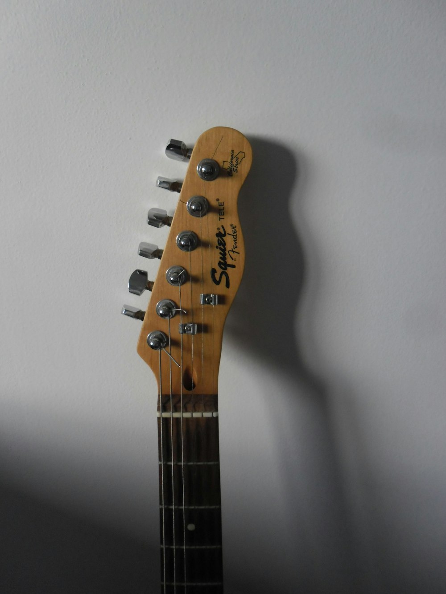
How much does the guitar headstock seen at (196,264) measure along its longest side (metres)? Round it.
0.18 metres.
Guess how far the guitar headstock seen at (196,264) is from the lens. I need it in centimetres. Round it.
43 centimetres.
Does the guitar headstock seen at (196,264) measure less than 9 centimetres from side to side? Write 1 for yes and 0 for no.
1
